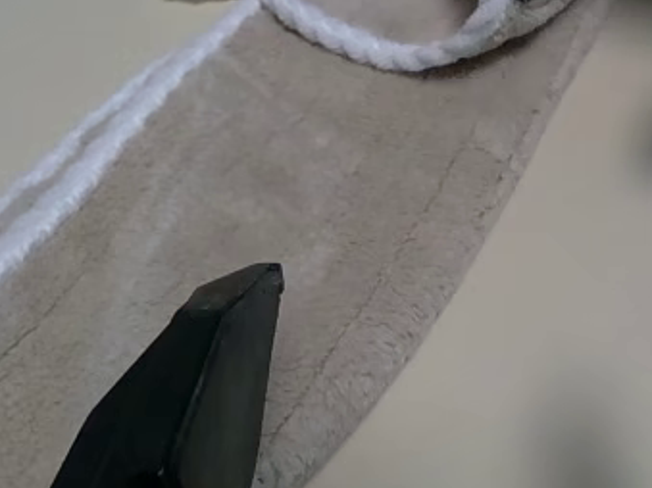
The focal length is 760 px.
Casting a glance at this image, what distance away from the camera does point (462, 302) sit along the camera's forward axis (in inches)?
7.86

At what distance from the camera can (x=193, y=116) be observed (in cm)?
24.0

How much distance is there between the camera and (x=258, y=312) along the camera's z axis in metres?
0.113

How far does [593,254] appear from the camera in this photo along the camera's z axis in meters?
0.205

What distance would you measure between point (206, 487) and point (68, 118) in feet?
0.648

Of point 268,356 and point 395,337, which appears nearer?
point 268,356

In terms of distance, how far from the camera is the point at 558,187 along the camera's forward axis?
22.1cm

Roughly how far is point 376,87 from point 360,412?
10.9 cm

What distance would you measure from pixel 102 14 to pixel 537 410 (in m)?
0.216

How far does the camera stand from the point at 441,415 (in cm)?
18.1

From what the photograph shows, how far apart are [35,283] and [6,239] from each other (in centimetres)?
2.1

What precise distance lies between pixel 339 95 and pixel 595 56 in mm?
93

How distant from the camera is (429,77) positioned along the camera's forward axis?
0.246 m

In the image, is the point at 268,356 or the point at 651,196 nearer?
the point at 268,356

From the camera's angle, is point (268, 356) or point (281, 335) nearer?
point (268, 356)

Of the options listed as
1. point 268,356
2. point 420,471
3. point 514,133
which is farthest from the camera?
point 514,133

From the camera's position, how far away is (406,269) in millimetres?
205

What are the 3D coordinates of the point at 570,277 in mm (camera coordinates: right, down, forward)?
(66, 9, 201)

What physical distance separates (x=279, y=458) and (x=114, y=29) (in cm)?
18.0

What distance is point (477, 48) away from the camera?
0.758 ft

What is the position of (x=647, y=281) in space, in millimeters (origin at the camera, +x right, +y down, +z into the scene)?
(87, 10, 198)

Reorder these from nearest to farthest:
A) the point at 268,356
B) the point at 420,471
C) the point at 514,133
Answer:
1. the point at 268,356
2. the point at 420,471
3. the point at 514,133

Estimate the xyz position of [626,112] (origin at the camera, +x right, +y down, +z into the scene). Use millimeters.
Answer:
(98, -43, 237)
